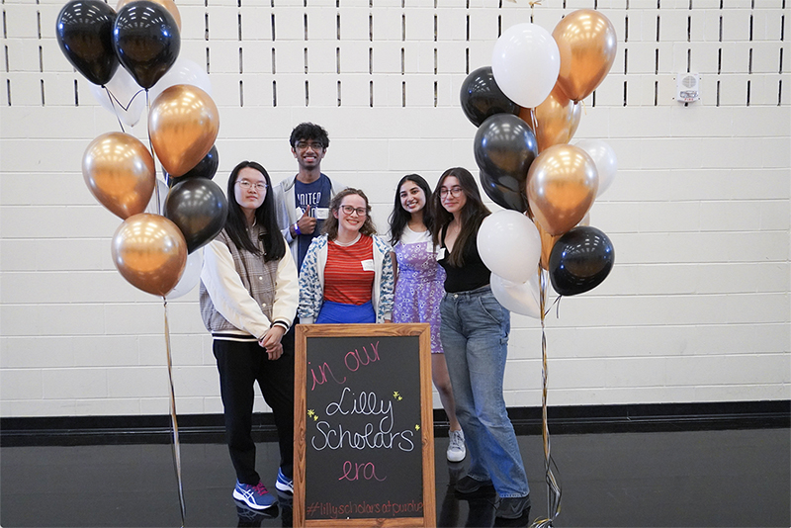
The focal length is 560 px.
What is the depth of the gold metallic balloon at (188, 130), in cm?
175.4
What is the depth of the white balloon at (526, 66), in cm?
176.9
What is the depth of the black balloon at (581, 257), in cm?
174.9
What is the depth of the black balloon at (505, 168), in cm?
179.6
